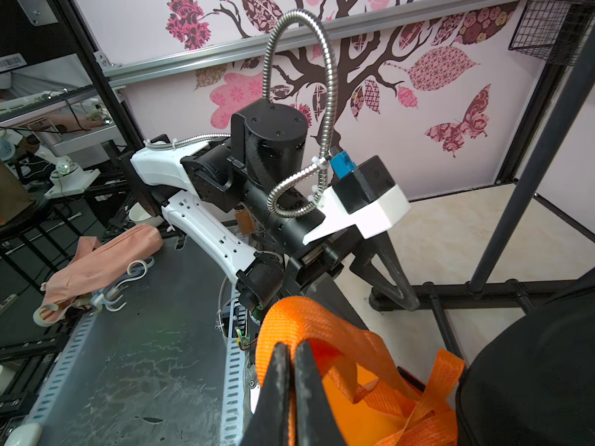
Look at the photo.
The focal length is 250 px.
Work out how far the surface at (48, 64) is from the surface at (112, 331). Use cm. 58.0 cm.
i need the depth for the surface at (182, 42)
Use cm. 50.1 cm.
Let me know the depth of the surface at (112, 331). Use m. 0.574 m.
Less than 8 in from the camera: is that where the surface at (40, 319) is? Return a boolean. False
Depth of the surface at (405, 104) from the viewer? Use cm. 63.2 cm.
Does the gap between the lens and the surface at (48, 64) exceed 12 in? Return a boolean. True
